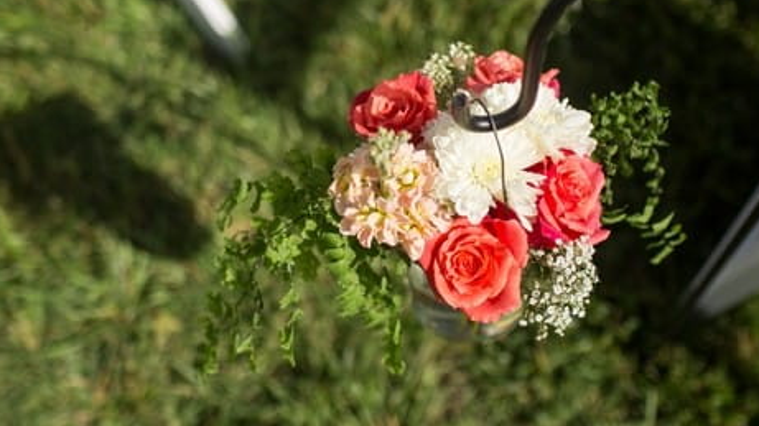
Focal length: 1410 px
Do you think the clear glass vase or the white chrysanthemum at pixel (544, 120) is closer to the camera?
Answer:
The white chrysanthemum.
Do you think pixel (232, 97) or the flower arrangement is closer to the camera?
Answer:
The flower arrangement.
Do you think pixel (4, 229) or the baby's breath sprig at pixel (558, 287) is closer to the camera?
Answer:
The baby's breath sprig at pixel (558, 287).
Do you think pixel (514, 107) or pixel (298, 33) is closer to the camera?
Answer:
Pixel (514, 107).
